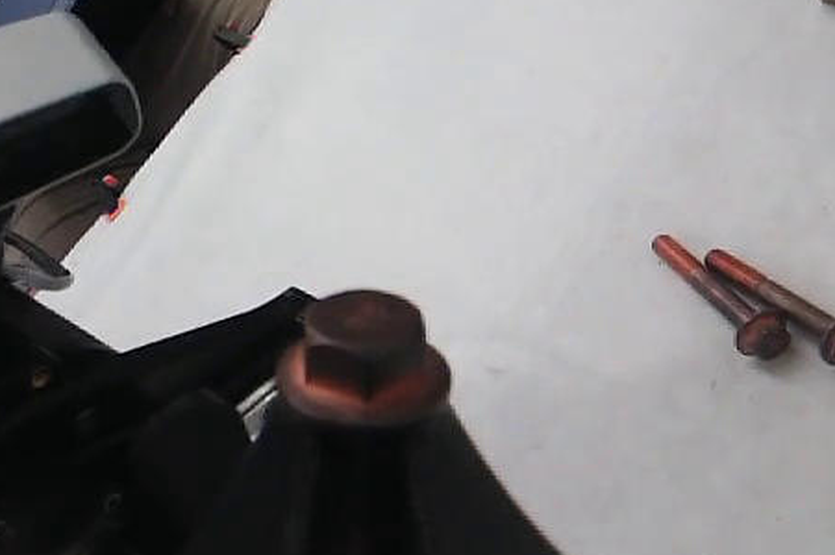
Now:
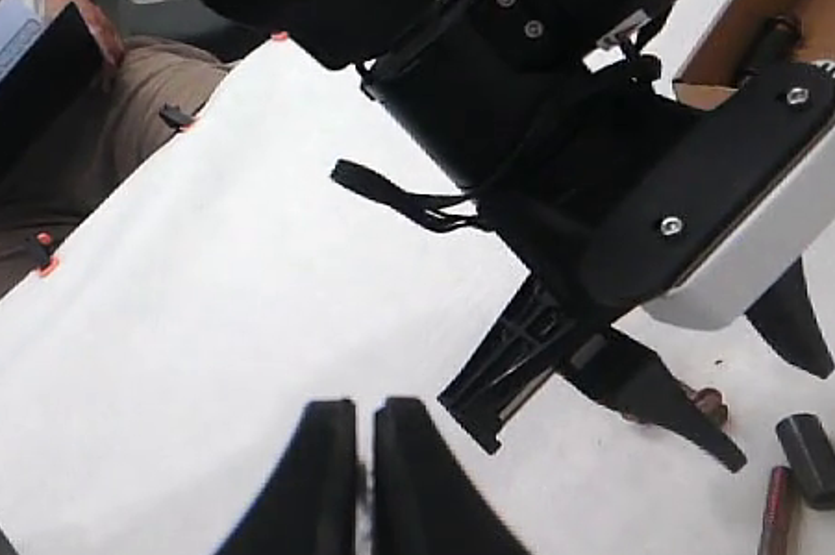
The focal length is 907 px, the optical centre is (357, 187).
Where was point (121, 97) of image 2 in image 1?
[195, 19]
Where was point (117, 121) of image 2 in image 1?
[193, 44]
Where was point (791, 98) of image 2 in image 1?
moved
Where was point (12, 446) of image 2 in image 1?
hidden
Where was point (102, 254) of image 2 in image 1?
[165, 192]
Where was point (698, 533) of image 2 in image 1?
out of view
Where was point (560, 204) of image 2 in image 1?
moved
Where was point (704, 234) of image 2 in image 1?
moved
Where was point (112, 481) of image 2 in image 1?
hidden
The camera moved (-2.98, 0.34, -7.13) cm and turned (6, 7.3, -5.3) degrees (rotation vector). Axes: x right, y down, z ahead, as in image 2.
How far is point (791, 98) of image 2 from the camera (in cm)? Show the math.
Match in image 1: it moved, so can't triangulate
Depth ≈ 22.5 cm
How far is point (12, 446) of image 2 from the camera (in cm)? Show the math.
Match in image 1: hidden, so can't triangulate
Depth ≈ 62.3 cm
